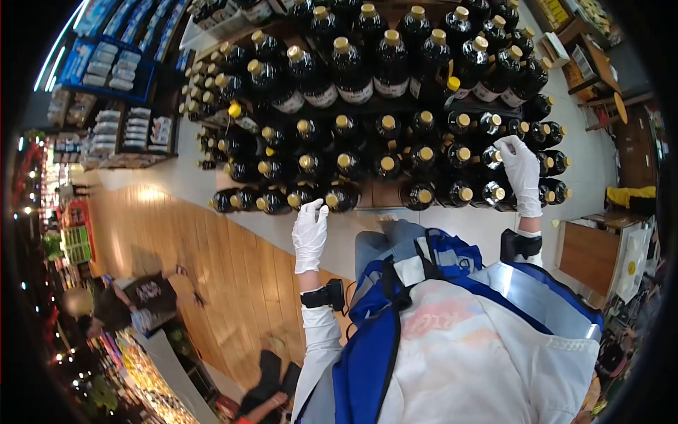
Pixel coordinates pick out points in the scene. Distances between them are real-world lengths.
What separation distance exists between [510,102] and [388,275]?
705mm

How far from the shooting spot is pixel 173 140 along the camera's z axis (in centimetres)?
173.5

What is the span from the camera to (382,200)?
0.88 m

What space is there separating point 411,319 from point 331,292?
225mm

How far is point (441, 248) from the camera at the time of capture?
471 mm

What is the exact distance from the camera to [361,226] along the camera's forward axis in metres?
1.47

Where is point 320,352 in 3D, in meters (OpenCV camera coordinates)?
(-0.045, 0.280, 0.354)

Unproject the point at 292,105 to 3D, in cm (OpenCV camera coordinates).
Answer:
(-15.7, -31.6, 60.2)

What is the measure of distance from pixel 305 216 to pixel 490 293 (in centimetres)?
39.6

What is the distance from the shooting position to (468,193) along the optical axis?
51.8 centimetres

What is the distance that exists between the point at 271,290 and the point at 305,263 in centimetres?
150.9

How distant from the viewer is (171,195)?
1849mm

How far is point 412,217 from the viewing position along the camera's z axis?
1443 millimetres

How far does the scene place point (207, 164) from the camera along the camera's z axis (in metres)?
0.78

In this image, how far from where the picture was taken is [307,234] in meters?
0.46

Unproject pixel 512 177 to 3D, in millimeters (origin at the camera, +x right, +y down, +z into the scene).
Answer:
(305, -56, 302)
